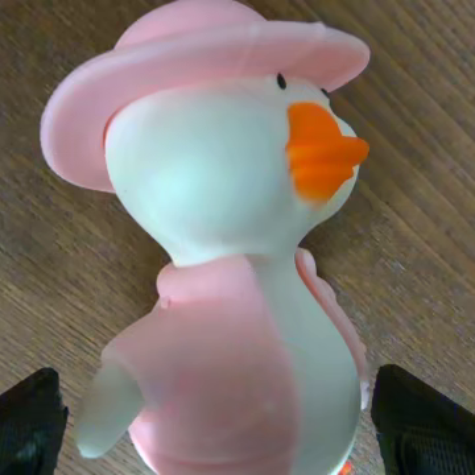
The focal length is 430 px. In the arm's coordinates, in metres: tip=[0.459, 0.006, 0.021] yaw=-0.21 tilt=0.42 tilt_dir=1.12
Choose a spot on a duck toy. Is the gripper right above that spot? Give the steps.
Duck toy: pixel (190, 126)
Spot straight below the gripper: (218, 390)
Offset right in the image ≈ -0.007 m
Offset up in the image ≈ 0.055 m
Image right, in the arm's axes = (cos(yaw), sin(yaw)) = (cos(-0.21), sin(-0.21)) = (0.978, -0.208)
Image up, in the arm's axes = (-sin(yaw), cos(yaw)) = (0.208, 0.978)
Move = offset right · image right + offset up · image up = -0.007 · (0.978, -0.208) + 0.055 · (0.208, 0.978) = (0.005, 0.055) m
Target = tip + move = (0.459, 0.006) + (0.005, 0.055) = (0.464, 0.061) m
Length of the move = √(0.005² + 0.055²) = 0.055 m
Lined up (within 0.02 m)? 0.055 ≥ 0.02, so no
